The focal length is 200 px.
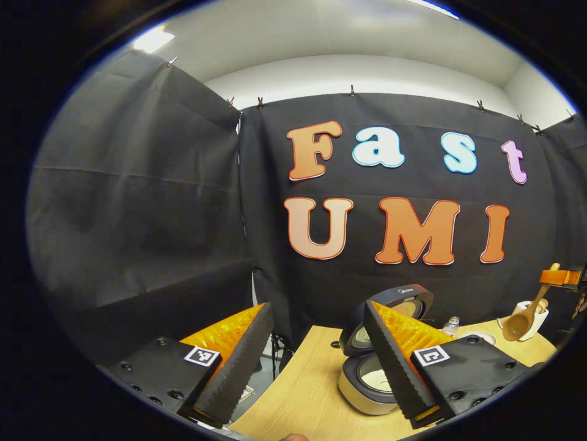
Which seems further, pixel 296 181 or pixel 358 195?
pixel 296 181

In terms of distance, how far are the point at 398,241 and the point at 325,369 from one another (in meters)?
0.650

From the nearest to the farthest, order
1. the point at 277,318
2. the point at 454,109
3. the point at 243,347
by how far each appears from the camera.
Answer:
the point at 243,347 < the point at 454,109 < the point at 277,318

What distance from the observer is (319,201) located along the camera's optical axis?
0.873 metres

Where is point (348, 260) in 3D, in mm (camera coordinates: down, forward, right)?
(202, 821, 242)

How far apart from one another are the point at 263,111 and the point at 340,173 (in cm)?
66.6

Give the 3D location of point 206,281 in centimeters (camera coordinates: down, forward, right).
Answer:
(27.7, 71.0, -35.9)

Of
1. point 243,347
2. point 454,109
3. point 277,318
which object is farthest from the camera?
point 277,318

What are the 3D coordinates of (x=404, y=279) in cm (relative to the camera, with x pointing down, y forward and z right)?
(29.6, 71.8, 47.8)

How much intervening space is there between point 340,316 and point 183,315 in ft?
2.392

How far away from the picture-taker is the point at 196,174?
729mm

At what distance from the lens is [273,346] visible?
3.611ft

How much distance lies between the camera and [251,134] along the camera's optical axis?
1024mm

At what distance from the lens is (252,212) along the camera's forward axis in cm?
101.8

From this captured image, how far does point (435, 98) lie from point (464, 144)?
34.3cm

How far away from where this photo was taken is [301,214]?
0.917 m

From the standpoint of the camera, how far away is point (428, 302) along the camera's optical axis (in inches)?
13.58

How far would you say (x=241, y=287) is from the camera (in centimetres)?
93.2

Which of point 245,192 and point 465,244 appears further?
point 245,192

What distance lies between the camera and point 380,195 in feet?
2.500

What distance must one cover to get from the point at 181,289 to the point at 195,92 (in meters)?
0.950

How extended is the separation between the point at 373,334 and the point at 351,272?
0.757 metres

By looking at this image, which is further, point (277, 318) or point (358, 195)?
point (277, 318)
